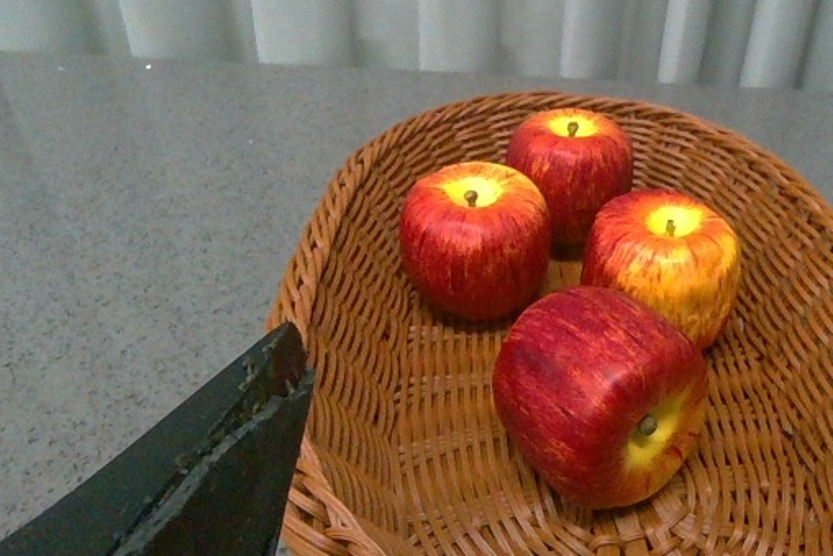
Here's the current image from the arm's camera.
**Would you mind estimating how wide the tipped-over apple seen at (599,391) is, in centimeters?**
7.5cm

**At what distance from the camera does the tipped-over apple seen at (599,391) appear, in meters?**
0.197m

